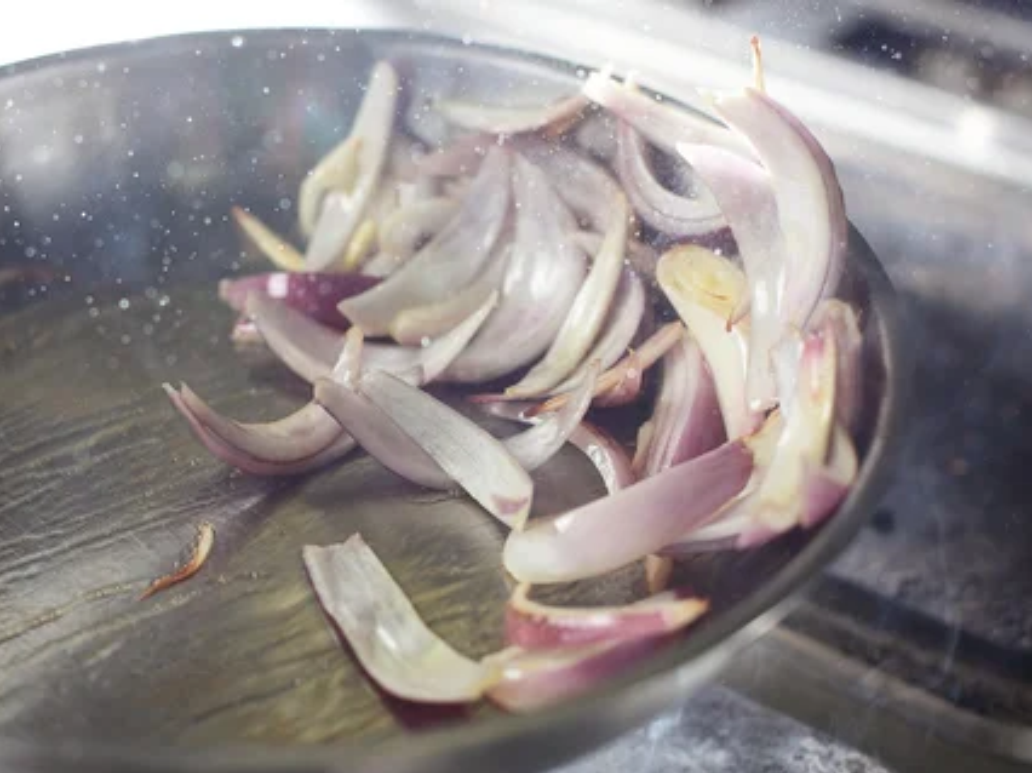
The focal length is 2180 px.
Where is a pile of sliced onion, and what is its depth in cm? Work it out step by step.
Position in the image: (555, 357)
Opposite edges: (250, 473), (846, 221)
Span in the image = √((846 − 250)² + (473 − 221)²) = 647 px
Physical span ≈ 14.7 cm
Depth = focal length × physical span / span in the image = 2180 × 14.7 / 647 = 49.5 cm
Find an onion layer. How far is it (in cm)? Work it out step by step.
Position in the image: (628, 519)
Opposite edges: (509, 573), (749, 466)
Span in the image = √((749 − 509)² + (573 − 466)²) = 263 px
Physical span ≈ 5.4 cm
Depth = focal length × physical span / span in the image = 2180 × 5.4 / 263 = 44.8 cm
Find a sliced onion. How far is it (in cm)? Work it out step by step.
Position in the image: (754, 250)
Opposite edges: (727, 151), (776, 401)
Span in the image = √((776 − 727)² + (401 − 151)²) = 255 px
Physical span ≈ 5.6 cm
Depth = focal length × physical span / span in the image = 2180 × 5.6 / 255 = 47.9 cm
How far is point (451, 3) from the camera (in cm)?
65.5
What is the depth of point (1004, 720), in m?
0.555
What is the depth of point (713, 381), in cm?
48.7
